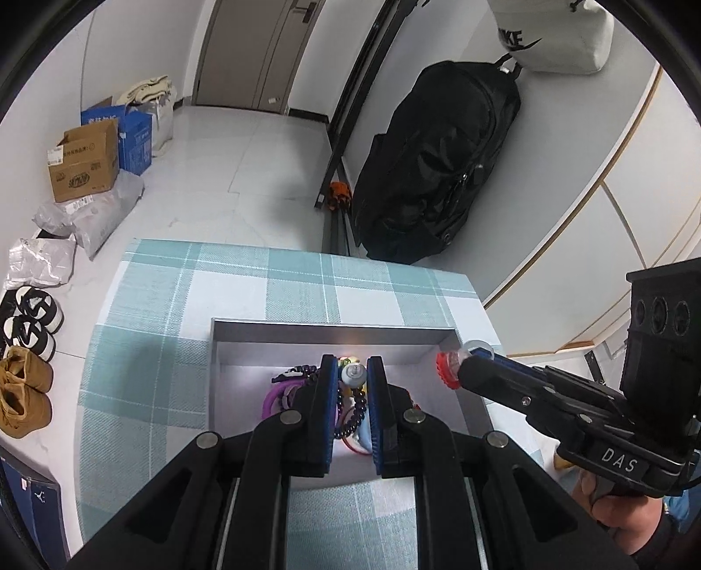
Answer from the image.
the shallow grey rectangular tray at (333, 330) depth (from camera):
0.17 m
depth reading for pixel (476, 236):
0.47 m
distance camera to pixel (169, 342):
0.18 m
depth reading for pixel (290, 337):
0.17 m
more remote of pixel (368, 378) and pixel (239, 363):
pixel (239, 363)
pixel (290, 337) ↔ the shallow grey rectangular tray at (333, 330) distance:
0.03 m
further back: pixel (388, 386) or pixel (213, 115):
pixel (213, 115)
